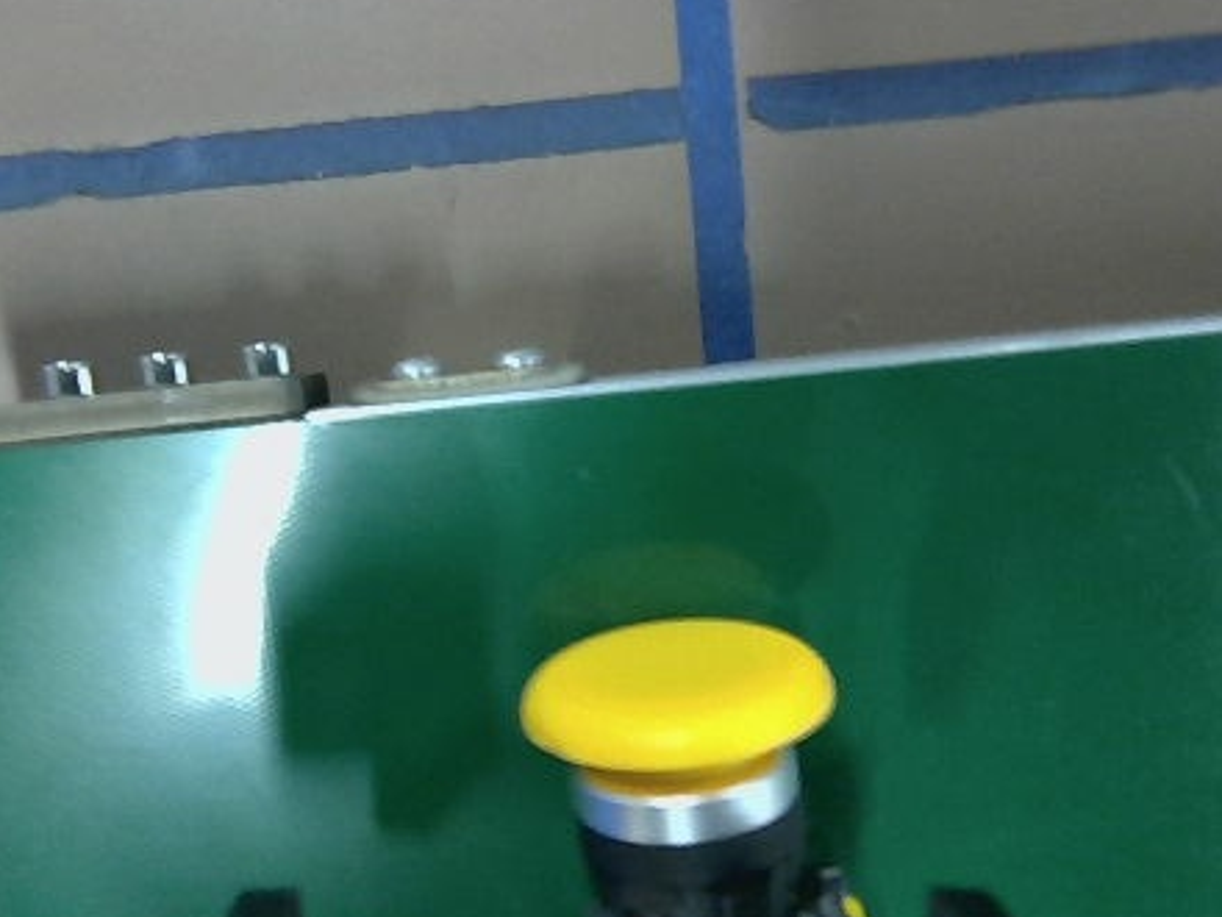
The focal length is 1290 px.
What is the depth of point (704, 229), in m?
0.245
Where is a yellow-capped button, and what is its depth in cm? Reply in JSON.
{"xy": [676, 698], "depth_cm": 16.9}
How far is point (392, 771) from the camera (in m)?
0.189
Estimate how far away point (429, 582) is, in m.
0.185
